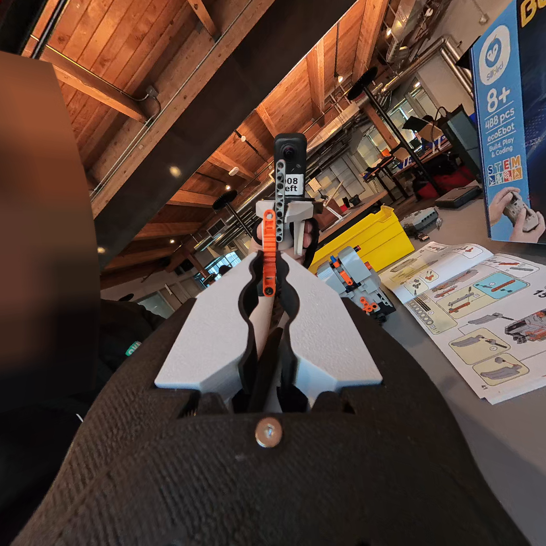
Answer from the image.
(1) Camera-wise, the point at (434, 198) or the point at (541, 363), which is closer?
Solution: In this photo, of the point at (434, 198) and the point at (541, 363), the one closer to the camera is the point at (541, 363).
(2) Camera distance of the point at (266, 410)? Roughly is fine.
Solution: The camera sees the point at (266, 410) at a depth of 34 cm.
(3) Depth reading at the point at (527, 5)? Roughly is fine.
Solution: From the lens, the point at (527, 5) is about 19 cm away.
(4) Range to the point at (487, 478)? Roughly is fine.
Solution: Measured from the camera, the point at (487, 478) is 13 cm away.
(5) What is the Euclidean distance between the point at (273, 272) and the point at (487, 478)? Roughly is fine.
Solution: From the point at (273, 272) to the point at (487, 478) it is 17 cm.
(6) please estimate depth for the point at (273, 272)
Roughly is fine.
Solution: The scene depth at the point at (273, 272) is 14 cm.
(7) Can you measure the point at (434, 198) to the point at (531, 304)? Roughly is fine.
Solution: Measured point to point, the point at (434, 198) and the point at (531, 304) are 470 cm apart.
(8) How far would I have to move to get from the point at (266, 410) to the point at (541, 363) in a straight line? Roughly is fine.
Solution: The actual distance between the point at (266, 410) and the point at (541, 363) is close to 30 cm.
